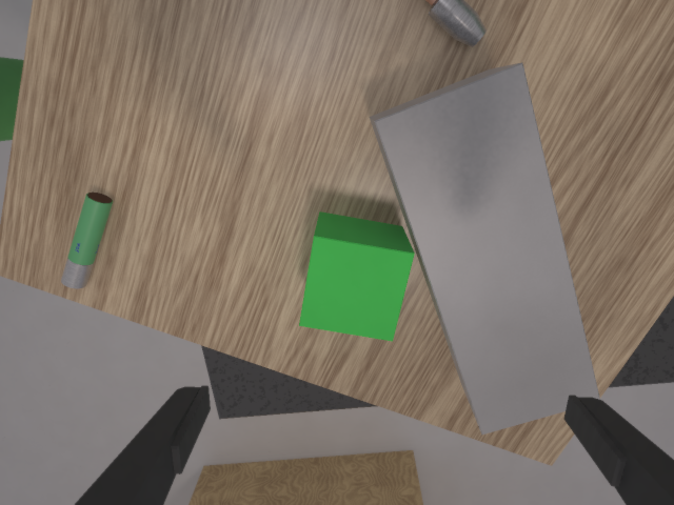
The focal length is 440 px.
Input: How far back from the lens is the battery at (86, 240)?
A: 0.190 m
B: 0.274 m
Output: A: 0.190 m
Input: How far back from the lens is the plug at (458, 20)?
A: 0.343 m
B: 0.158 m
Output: B: 0.158 m
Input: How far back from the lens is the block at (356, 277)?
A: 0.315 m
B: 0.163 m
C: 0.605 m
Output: B: 0.163 m
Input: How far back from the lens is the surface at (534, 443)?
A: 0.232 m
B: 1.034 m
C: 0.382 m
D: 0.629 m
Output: A: 0.232 m
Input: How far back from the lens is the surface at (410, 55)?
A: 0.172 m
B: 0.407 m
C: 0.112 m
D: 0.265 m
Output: A: 0.172 m
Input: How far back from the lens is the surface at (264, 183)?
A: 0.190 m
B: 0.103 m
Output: A: 0.190 m
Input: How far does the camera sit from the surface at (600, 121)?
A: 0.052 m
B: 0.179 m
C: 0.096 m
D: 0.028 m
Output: B: 0.179 m
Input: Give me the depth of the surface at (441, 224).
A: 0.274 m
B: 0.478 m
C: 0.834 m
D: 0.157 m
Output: D: 0.157 m
